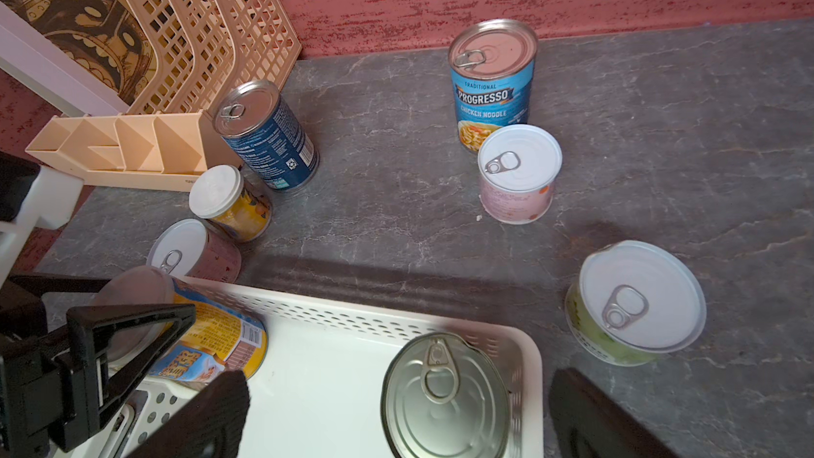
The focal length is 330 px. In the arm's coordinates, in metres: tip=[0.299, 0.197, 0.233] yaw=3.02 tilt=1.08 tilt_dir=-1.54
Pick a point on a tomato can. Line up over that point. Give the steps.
Tomato can: pixel (444, 423)
Spot straight below the gripper: (449, 417)
Offset right in the picture ≈ -0.003 m
Offset up in the picture ≈ -0.002 m
Picture right, in the arm's axes = (cos(yaw), sin(yaw)) = (cos(3.02), sin(3.02)) = (-0.993, 0.121)
Picture up, in the arm's axes = (-sin(yaw), cos(yaw)) = (-0.121, -0.993)
Move = offset right × picture right + offset up × picture up = -0.003 × (-0.993, 0.121) + (-0.002) × (-0.121, -0.993) = (0.003, 0.002) m
New position = tip + move = (0.299, 0.197) + (0.003, 0.002) = (0.302, 0.199) m
Distance to move = √(0.003² + 0.002²) = 0.004 m
Lined up already (within 0.02 m)? 0.004 < 0.02, so yes
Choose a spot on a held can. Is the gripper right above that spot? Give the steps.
Held can: pixel (218, 330)
Spot straight below the gripper: (449, 417)
Offset right in the picture ≈ -0.197 m
Offset up in the picture ≈ 0.063 m
Picture right, in the arm's axes = (cos(yaw), sin(yaw)) = (cos(3.02), sin(3.02)) = (-0.993, 0.121)
Picture up, in the arm's axes = (-sin(yaw), cos(yaw)) = (-0.121, -0.993)
Move = offset right × picture right + offset up × picture up = -0.197 × (-0.993, 0.121) + 0.063 × (-0.121, -0.993) = (0.188, -0.086) m
New position = tip + move = (0.299, 0.197) + (0.188, -0.086) = (0.487, 0.111) m
Distance to move = √(0.188² + (-0.086)²) = 0.207 m
Lined up (within 0.02 m)? 0.207 ≥ 0.02, so no
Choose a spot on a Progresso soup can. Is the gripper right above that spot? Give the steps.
Progresso soup can: pixel (493, 84)
Spot straight below the gripper: (449, 417)
Offset right in the picture ≈ 0.064 m
Offset up in the picture ≈ 0.252 m
Picture right, in the arm's axes = (cos(yaw), sin(yaw)) = (cos(3.02), sin(3.02)) = (-0.993, 0.121)
Picture up, in the arm's axes = (-sin(yaw), cos(yaw)) = (-0.121, -0.993)
Move = offset right × picture right + offset up × picture up = 0.064 × (-0.993, 0.121) + 0.252 × (-0.121, -0.993) = (-0.094, -0.242) m
New position = tip + move = (0.299, 0.197) + (-0.094, -0.242) = (0.205, -0.045) m
Distance to move = √((-0.094)² + (-0.242)²) = 0.260 m
Lined up (within 0.02 m)? 0.260 ≥ 0.02, so no
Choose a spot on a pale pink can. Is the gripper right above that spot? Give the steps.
Pale pink can: pixel (519, 174)
Spot straight below the gripper: (449, 417)
Offset right in the picture ≈ 0.075 m
Offset up in the picture ≈ 0.182 m
Picture right, in the arm's axes = (cos(yaw), sin(yaw)) = (cos(3.02), sin(3.02)) = (-0.993, 0.121)
Picture up, in the arm's axes = (-sin(yaw), cos(yaw)) = (-0.121, -0.993)
Move = offset right × picture right + offset up × picture up = 0.075 × (-0.993, 0.121) + 0.182 × (-0.121, -0.993) = (-0.096, -0.172) m
New position = tip + move = (0.299, 0.197) + (-0.096, -0.172) = (0.203, 0.025) m
Distance to move = √((-0.096)² + (-0.172)²) = 0.197 m
Lined up (within 0.02 m)? 0.197 ≥ 0.02, so no
